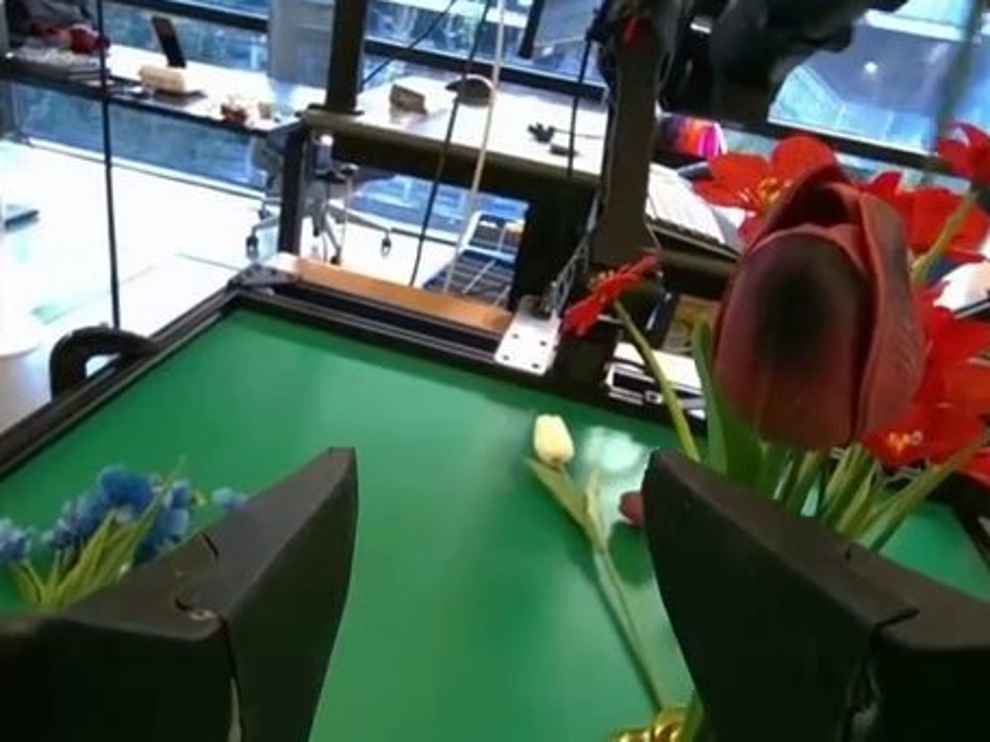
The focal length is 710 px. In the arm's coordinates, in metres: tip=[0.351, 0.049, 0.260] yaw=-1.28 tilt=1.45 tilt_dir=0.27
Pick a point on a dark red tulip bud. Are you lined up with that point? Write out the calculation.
Dark red tulip bud: at (819, 309)
Where the gripper would land if it went straight down: below the picture
Error right in the picture ≈ 0.041 m
Error up in the picture ≈ 0.008 m
Picture right, in the arm's axes = (cos(yaw), sin(yaw)) = (cos(-1.28), sin(-1.28)) = (0.287, -0.958)
Picture up, in the arm's axes = (-sin(yaw), cos(yaw)) = (0.958, 0.287)
Move = error right * picture right + error up * picture up = 0.041 * (0.287, -0.958) + 0.008 * (0.958, 0.287) = (0.019, -0.037) m
New position = tip + move = (0.351, 0.049) + (0.019, -0.037) = (0.370, 0.012) m
Length of the move = sqrt(0.019^2 + (-0.037)^2) = 0.042 m
Lined up (within 0.02 m)? 0.042 >= 0.02, so no
